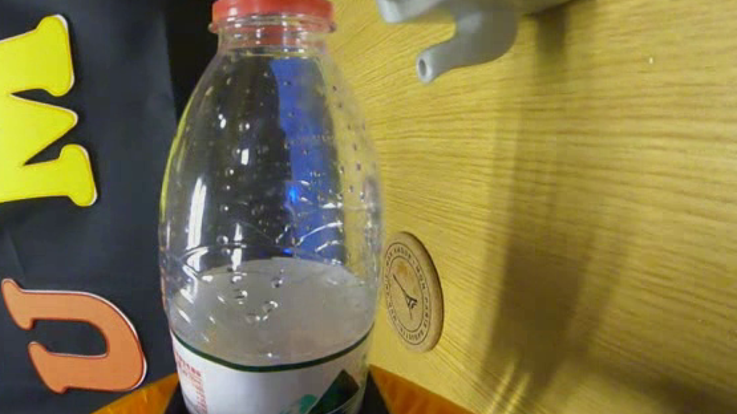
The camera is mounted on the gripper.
Camera distance of the spot at pixel column 320, row 191? -> roughly 9.1 cm
Of the spot at pixel column 28, row 76 and the spot at pixel column 252, row 281, which is a longer way from the camera? -> the spot at pixel column 28, row 76
How far is the spot at pixel column 271, row 57 from where the picture was taken? -> roughly 8.8 cm
Is the spot at pixel column 37, row 368 or is the spot at pixel column 207, row 309 the farther one from the camera? -> the spot at pixel column 37, row 368
How far does the spot at pixel column 64, row 219 lie from the point of view of this shot? -> roughly 60.0 cm
how far between the spot at pixel column 320, row 191 and the spot at pixel column 28, row 76 -> roughly 73.6 cm
What's the length of the vector from the spot at pixel column 252, row 281 to the spot at pixel column 37, row 368? -> roughly 93.0 cm
How far is the spot at pixel column 64, row 219 located from the spot at pixel column 207, row 309? -> roughly 70.9 cm
